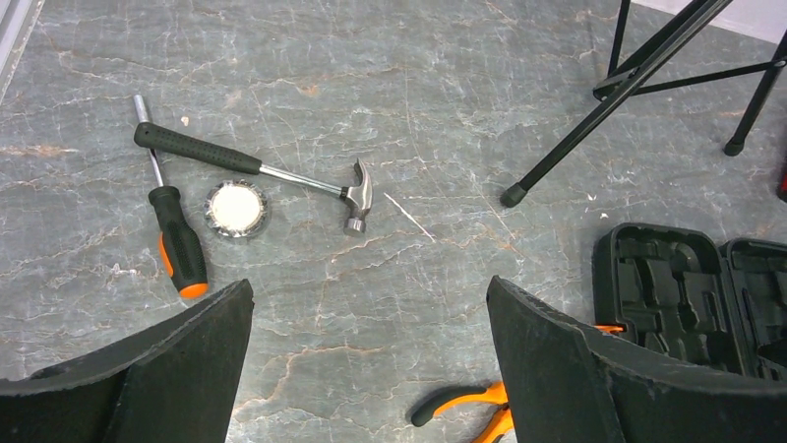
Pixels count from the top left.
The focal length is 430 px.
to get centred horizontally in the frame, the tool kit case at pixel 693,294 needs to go left.
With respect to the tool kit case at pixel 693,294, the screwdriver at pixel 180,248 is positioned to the left in the frame.
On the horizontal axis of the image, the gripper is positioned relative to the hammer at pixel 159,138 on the right.
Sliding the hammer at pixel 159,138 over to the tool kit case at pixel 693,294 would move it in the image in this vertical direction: down.
